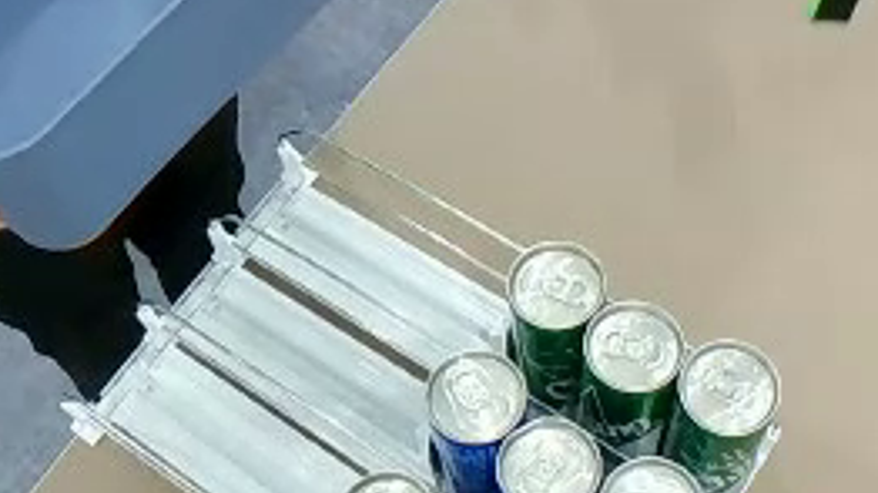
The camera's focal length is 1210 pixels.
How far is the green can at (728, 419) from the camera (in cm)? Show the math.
Real size ≈ 4.8 cm
Edges: (680, 397), (765, 437)
Apparent size = √((765 − 680)² + (437 − 397)²) = 94 px
Distance from the camera = focal length × real size ÷ apparent size = 1210 × 4.8 ÷ 94 = 61.8 cm
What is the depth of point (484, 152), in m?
0.818
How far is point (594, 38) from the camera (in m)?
0.841
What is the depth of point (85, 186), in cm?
56.3
